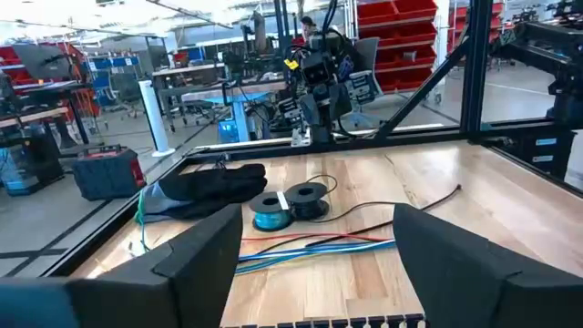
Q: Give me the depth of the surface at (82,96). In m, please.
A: The camera is 3.480 m from the surface at (82,96).
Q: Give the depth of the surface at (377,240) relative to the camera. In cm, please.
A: Looks like 40.1 cm.
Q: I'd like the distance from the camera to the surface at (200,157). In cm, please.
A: Depth: 78.7 cm.
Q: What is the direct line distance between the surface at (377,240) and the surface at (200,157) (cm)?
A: Best guess: 54.4 cm.
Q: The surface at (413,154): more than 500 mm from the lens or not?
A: yes
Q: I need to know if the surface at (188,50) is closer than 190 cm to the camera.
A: no
